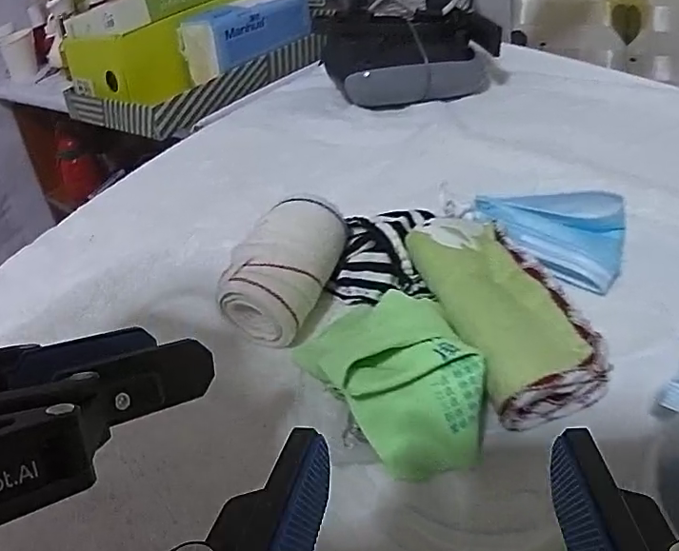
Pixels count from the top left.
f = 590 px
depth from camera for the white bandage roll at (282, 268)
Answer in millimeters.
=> 273 mm or so.
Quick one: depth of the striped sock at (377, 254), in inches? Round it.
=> It's about 12 in away.
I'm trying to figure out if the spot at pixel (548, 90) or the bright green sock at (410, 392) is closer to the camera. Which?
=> Pretty sure it's the bright green sock at (410, 392).
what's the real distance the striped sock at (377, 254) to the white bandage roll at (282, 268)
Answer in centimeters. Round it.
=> It comes to 6 cm.
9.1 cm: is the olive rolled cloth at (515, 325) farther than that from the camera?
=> Yes
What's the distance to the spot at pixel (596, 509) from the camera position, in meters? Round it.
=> Its depth is about 0.08 m.
